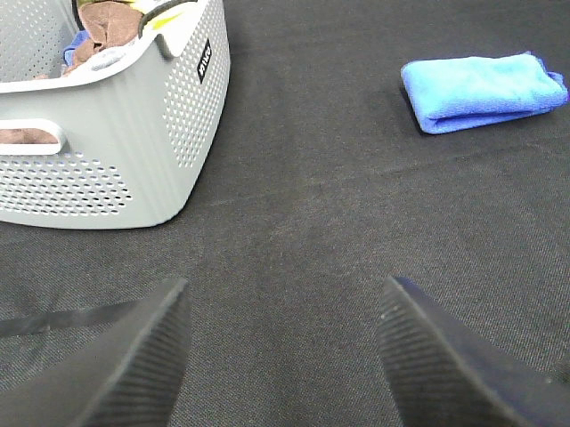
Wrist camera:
The surface at (x=281, y=240) lies at roughly 438mm from the camera.
From the surface at (x=281, y=240) to the surface at (x=313, y=190) it is 74mm.
The distance between the lens and the surface at (x=203, y=146) is 497mm.
The estimated depth of the surface at (x=69, y=299) from the camera is 408mm.
